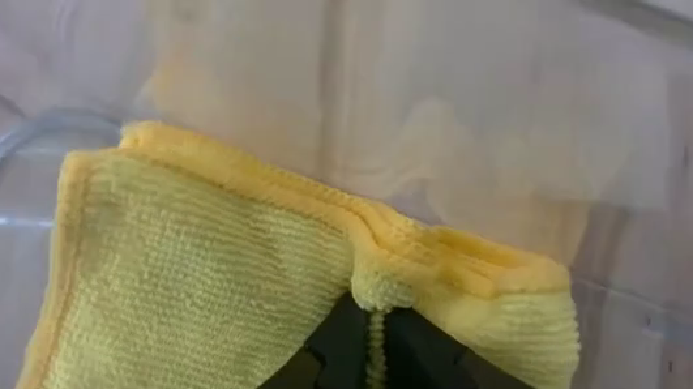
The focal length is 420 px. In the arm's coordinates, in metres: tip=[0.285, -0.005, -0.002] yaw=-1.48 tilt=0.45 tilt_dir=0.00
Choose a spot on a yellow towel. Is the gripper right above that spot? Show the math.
Yellow towel: pixel (384, 286)
Going straight down, the gripper lands at: (371, 312)
Offset right in the image ≈ 0.001 m
Offset up in the image ≈ 0.008 m
Image right, in the arm's axes = (cos(yaw), sin(yaw)) = (cos(-1.48), sin(-1.48)) = (0.091, -0.996)
Image up, in the arm's axes = (-sin(yaw), cos(yaw)) = (0.996, 0.091)
Move = offset right × image right + offset up × image up = 0.001 × (0.091, -0.996) + 0.008 × (0.996, 0.091) = (0.008, 0.000) m
New position = tip + move = (0.285, -0.005) + (0.008, 0.000) = (0.293, -0.005) m
Length of the move = √(0.008² + 0.000²) = 0.008 m
Lined up (within 0.02 m)? 0.008 < 0.02, so yes
